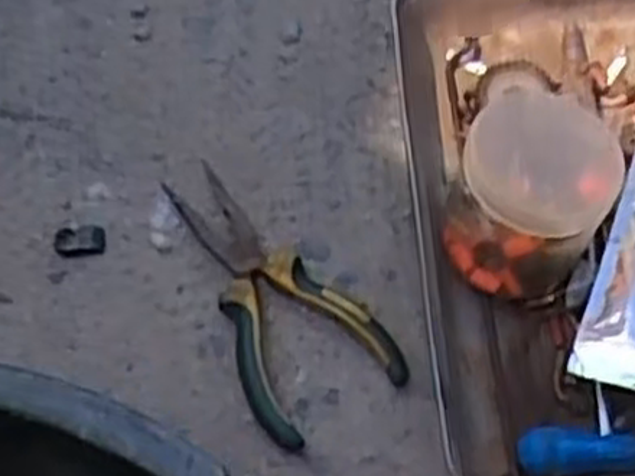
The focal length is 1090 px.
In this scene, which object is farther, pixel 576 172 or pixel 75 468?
pixel 576 172

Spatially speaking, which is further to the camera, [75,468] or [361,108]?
[361,108]

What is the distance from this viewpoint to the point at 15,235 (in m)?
0.681

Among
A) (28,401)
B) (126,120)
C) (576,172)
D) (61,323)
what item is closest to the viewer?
(28,401)

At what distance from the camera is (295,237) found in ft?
2.181

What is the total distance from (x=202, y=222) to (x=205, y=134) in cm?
7.2

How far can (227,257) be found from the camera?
25.97 inches

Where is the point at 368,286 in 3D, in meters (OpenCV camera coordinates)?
(0.031, 0.029, 0.648)

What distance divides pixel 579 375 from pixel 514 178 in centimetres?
11.1

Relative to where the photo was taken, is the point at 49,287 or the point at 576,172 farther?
the point at 49,287

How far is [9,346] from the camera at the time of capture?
0.642m

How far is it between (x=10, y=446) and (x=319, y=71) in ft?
1.125

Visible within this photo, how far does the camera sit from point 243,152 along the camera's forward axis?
701 mm

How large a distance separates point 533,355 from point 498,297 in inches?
1.52

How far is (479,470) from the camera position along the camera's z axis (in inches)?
22.90

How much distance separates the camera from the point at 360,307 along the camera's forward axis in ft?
2.054

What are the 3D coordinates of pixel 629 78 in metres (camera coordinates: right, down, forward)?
(0.202, -0.103, 0.697)

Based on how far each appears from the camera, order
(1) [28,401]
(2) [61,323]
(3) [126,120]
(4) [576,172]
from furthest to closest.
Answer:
(3) [126,120] > (2) [61,323] > (4) [576,172] > (1) [28,401]

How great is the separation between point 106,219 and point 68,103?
10.0 centimetres

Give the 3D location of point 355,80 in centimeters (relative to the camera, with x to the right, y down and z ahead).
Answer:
(2.6, -10.3, 72.3)

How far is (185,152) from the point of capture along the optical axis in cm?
70.2

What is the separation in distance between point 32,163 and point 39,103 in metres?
0.047

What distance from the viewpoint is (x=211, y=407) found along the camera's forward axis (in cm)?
61.9
